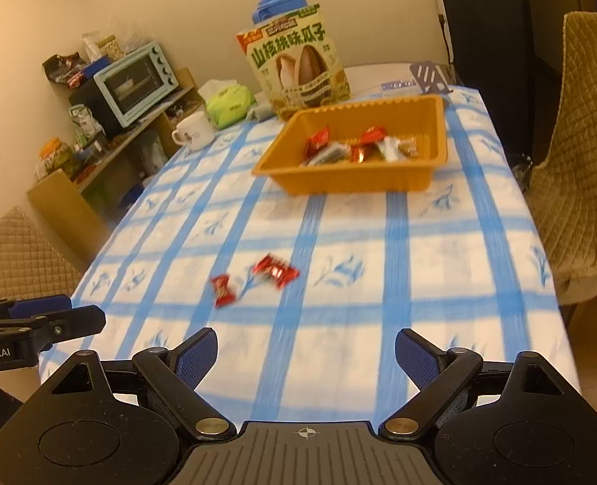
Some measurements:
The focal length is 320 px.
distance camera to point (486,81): 84 centimetres
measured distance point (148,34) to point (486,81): 155 centimetres
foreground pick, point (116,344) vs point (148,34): Point (116,344)
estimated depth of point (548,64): 197 centimetres
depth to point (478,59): 80 centimetres
